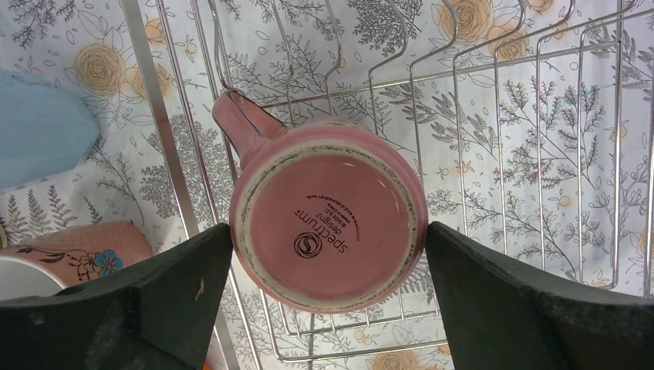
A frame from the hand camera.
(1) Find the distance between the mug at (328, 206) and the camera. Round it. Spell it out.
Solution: thirteen centimetres
